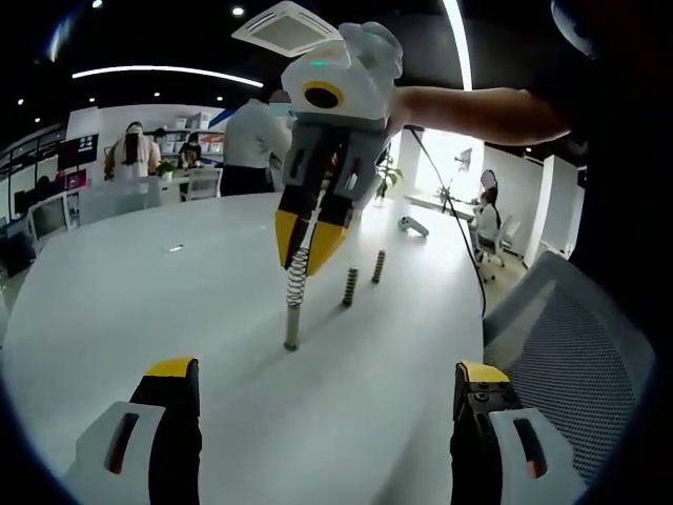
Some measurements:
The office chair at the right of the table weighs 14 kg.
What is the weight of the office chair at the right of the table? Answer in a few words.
14 kg

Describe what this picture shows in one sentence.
A hand-held gripper with yellow tips holds a coiled spring over a thin upright post on a white table, with people in an office behind it.

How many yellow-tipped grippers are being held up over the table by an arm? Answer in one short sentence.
There is one gripper held up over the table.

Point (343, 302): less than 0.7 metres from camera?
Yes.

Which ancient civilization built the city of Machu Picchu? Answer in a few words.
The Inca

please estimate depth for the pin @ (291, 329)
Approximately 0.208 metres.

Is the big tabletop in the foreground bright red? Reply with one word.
No

